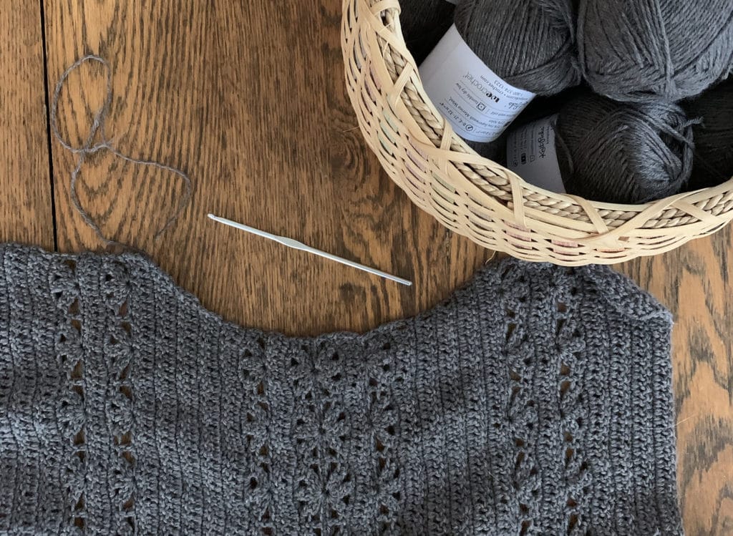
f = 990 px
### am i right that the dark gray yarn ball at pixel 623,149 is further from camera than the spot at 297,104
No.

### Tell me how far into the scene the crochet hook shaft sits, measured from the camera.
About 70.7 centimetres.

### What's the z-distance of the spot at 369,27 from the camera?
About 57.5 centimetres.

